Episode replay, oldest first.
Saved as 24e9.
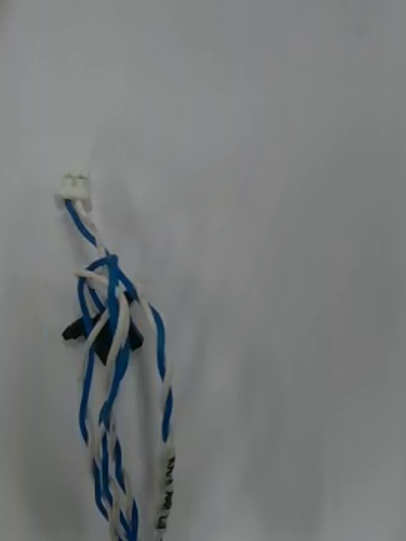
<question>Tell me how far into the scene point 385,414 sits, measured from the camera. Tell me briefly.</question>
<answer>Looks like 11.2 cm.</answer>
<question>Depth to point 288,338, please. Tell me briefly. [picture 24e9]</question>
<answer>11.0 cm from the camera.</answer>
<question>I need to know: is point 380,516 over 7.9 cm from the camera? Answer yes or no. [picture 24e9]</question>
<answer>yes</answer>
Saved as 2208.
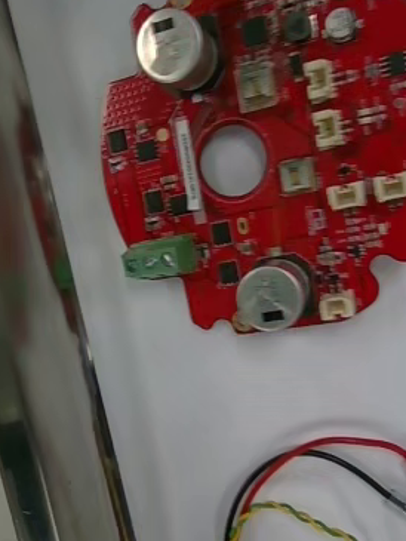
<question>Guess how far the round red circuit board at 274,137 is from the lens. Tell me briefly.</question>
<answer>Roughly 14.9 cm.</answer>
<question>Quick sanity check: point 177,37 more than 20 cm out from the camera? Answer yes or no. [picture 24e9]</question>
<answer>no</answer>
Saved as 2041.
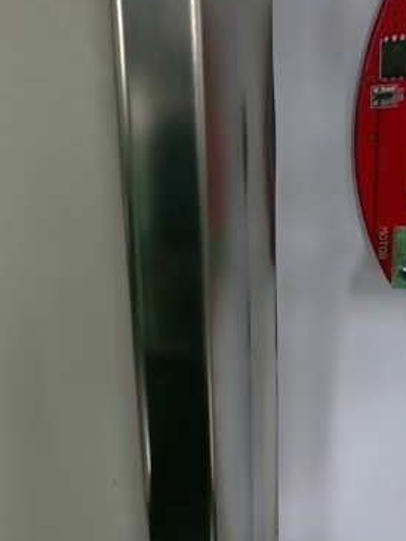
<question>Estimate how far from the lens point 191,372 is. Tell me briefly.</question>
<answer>8.4 cm or so.</answer>
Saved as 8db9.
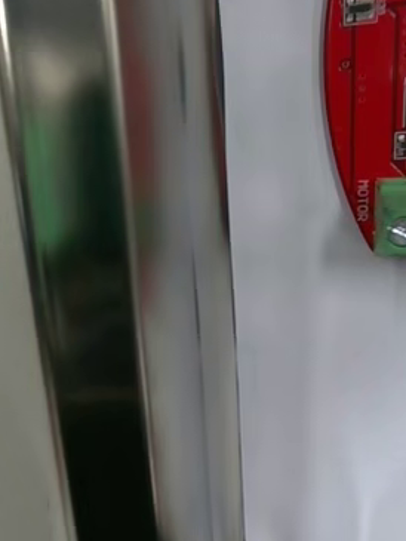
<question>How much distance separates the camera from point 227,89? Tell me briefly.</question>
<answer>Around 8.3 cm.</answer>
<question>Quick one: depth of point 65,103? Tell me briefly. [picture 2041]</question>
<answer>About 11.0 cm from the camera.</answer>
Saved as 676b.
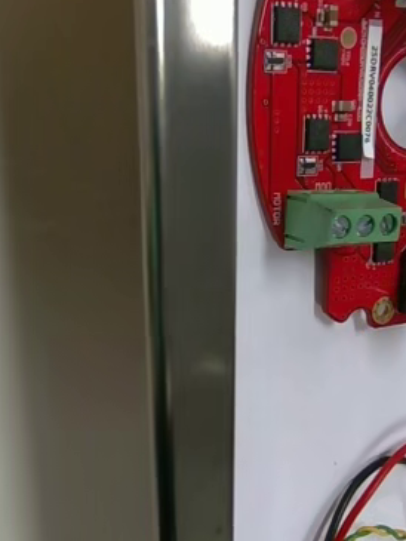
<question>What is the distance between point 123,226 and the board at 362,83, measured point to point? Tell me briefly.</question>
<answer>Roughly 7.3 cm in a straight line.</answer>
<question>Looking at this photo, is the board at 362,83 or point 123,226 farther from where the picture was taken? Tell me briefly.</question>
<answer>The board at 362,83 sits farther back.</answer>
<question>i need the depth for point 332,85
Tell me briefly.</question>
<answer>Looks like 14.8 cm.</answer>
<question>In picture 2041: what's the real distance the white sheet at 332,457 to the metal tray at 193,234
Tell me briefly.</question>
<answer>I get 6.3 cm.</answer>
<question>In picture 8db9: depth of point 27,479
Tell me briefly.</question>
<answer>Roughly 10.2 cm.</answer>
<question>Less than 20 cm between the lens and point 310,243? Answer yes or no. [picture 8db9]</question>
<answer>yes</answer>
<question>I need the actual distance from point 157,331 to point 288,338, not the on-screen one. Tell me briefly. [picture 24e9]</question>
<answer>Close to 2.5 cm.</answer>
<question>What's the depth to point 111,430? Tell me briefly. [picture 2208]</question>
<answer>The camera is 17.3 cm from point 111,430.</answer>
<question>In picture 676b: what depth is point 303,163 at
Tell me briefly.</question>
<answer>Roughly 14.8 cm from the viewpoint.</answer>
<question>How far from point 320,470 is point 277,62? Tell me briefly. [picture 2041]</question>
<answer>I'd say 7.8 cm.</answer>
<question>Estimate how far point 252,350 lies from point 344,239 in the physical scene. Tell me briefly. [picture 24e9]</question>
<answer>They're about 2.7 cm apart.</answer>
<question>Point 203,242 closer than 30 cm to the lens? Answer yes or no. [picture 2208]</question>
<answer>yes</answer>
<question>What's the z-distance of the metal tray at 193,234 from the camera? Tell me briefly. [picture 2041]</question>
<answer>Somewhere near 8.0 cm.</answer>
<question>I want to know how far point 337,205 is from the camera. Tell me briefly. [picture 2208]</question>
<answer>Roughly 14.5 cm from the viewpoint.</answer>
